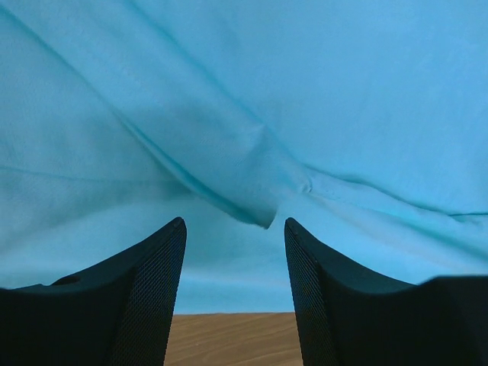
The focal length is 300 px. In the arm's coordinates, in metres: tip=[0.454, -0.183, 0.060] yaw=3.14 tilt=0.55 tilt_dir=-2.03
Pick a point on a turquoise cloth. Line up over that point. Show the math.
Turquoise cloth: pixel (232, 116)
Spot straight below the gripper: (219, 195)
Offset right in the image ≈ 0.009 m
Offset up in the image ≈ 0.048 m
Image right, in the arm's axes = (cos(yaw), sin(yaw)) = (cos(3.14), sin(3.14)) = (-1.000, 0.002)
Image up, in the arm's axes = (-sin(yaw), cos(yaw)) = (-0.002, -1.000)
Move = offset right × image right + offset up × image up = 0.009 × (-1.000, 0.002) + 0.048 × (-0.002, -1.000) = (-0.009, -0.048) m
Target = tip + move = (0.454, -0.183) + (-0.009, -0.048) = (0.445, -0.231) m
Distance to move = √((-0.009)² + (-0.048)²) = 0.049 m
Already lined up (within 0.02 m)? 0.049 ≥ 0.02, so no
